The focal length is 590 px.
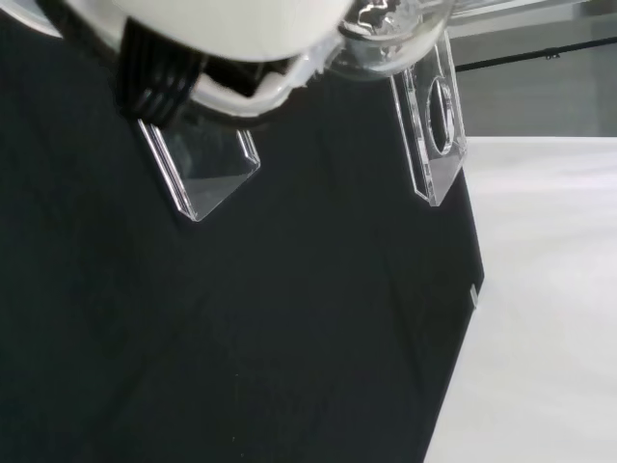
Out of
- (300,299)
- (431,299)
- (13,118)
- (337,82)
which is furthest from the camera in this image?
(431,299)

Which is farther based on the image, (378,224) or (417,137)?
(378,224)

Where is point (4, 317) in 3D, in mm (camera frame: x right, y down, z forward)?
(-161, 45, 313)

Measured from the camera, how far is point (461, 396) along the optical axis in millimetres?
878

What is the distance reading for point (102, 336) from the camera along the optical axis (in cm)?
36.5

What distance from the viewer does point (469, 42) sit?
206.0cm

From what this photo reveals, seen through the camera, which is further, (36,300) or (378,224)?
(378,224)

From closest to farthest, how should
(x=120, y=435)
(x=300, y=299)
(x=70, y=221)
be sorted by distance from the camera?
1. (x=70, y=221)
2. (x=120, y=435)
3. (x=300, y=299)

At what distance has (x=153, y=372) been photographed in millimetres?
400

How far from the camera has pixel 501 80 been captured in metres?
2.03

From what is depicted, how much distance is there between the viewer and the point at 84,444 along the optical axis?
0.35 metres

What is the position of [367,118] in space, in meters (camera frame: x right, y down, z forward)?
(0.065, -0.132, 0.677)

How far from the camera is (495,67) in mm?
2029

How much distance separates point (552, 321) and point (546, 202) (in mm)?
296

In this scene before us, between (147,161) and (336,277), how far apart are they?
0.28m

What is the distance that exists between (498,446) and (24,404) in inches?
26.11

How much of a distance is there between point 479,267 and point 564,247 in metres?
0.15

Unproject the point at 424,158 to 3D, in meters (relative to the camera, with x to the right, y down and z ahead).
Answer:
(0.065, -0.043, 0.340)

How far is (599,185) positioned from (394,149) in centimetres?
59.2

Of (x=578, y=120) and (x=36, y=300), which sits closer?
(x=36, y=300)

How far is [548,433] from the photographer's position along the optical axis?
0.80 m

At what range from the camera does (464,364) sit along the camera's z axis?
3.018 ft

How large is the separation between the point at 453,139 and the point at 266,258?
0.672 ft
